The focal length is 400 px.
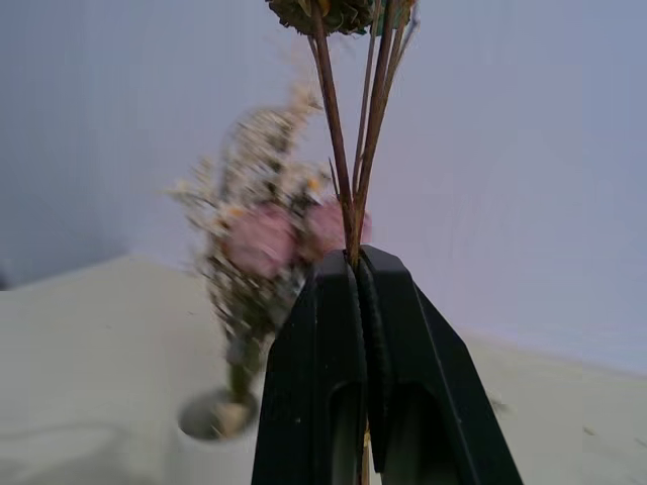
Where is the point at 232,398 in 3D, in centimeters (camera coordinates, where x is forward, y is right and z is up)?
(26.1, -5.6, -10.3)

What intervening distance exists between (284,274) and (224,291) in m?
0.038

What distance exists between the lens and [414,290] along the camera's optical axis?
75 mm

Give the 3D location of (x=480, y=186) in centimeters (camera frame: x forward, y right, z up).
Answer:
(52.6, 21.6, 7.4)

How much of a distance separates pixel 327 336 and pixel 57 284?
2.835 feet

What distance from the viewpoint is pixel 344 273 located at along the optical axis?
0.079m

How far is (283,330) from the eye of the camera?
7.1 cm

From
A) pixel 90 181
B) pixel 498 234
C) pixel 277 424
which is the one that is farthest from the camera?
pixel 90 181

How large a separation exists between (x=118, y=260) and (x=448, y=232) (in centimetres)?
68.6

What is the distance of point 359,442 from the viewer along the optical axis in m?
0.064

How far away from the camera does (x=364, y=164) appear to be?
93 millimetres

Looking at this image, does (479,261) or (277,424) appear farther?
(479,261)

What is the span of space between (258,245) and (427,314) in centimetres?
16.3

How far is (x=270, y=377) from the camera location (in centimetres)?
6.4

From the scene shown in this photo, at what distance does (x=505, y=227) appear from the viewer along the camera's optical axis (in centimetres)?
52.6

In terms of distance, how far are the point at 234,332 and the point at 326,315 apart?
188mm

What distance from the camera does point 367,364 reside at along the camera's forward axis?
6.9 centimetres

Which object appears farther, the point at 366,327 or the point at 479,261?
the point at 479,261

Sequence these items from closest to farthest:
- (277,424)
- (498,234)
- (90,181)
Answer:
(277,424), (498,234), (90,181)

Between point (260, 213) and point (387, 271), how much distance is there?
15.9cm

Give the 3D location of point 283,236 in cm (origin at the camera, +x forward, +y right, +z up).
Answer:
(22.9, -1.9, 0.3)

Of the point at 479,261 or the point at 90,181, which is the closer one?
the point at 479,261

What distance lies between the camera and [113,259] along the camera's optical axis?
0.863 m
